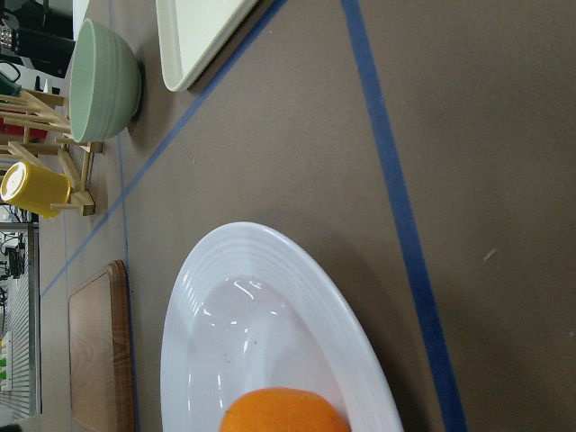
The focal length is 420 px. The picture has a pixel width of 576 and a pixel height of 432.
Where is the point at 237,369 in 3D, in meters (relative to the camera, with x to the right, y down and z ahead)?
(-0.033, 0.099, 0.266)

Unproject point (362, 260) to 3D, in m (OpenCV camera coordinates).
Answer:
(0.035, 0.022, 0.197)

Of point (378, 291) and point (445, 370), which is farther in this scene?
point (378, 291)

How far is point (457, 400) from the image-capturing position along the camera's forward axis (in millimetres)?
156

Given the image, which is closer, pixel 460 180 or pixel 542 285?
pixel 542 285

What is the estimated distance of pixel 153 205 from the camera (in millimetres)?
430

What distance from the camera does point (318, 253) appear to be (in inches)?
8.75

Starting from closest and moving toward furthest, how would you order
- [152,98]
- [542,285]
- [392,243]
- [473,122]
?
[542,285], [473,122], [392,243], [152,98]

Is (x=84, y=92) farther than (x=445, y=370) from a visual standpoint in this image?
Yes

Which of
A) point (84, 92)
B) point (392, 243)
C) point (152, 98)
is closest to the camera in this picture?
point (392, 243)

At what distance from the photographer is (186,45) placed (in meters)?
0.363

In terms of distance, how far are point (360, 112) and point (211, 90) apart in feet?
0.552

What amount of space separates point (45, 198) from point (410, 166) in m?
0.612

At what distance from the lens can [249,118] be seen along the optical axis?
282 millimetres

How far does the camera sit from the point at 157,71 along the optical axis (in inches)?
16.92

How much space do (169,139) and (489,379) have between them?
0.337 metres

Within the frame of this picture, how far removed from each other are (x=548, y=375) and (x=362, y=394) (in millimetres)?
61

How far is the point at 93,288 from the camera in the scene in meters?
0.570

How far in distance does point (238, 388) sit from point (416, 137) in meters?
0.190

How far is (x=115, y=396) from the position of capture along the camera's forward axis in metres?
0.468

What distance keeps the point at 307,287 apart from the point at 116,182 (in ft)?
1.451

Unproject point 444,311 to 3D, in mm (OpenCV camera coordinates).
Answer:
(61, 38, 162)

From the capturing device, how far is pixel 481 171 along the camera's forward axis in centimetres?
15.2
